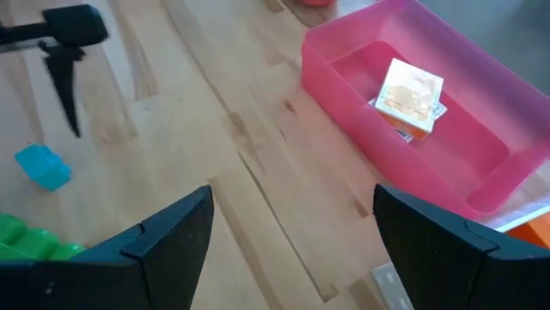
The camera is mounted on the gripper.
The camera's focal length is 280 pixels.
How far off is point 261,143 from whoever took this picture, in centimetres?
31.6 cm

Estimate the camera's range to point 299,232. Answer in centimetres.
27.3 cm

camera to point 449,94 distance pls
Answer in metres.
0.380 m

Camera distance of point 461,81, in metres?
0.369 m

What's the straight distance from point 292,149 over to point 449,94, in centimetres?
24.0 cm

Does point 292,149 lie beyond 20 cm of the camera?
yes

